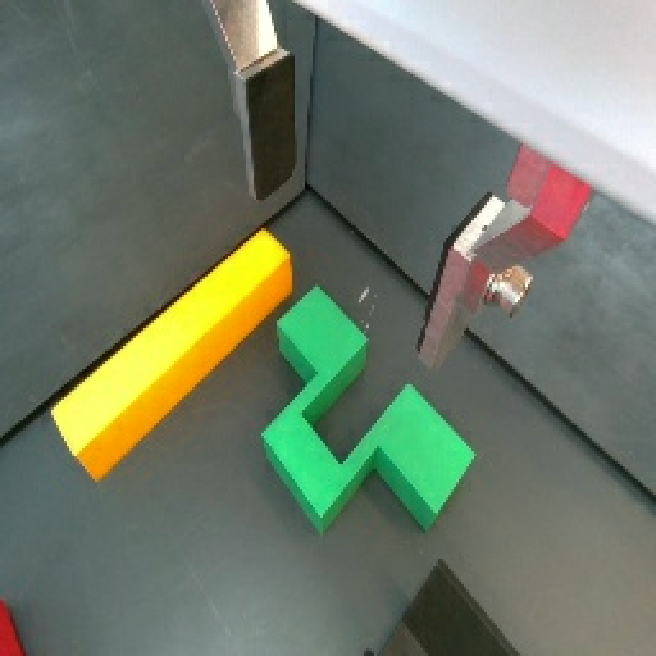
Not the pixel distance, the real one: how far is the spot at pixel (155, 436) from the spot at pixel (98, 319) in millimeters? Number only.
Answer:
92
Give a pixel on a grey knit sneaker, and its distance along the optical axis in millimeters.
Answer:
No grey knit sneaker visible.
Which is the far one, the spot at pixel (78, 160) or the spot at pixel (582, 611)?
Answer:
spot at pixel (78, 160)
Find a green notched block and give the pixel.
Answer:
(324, 470)
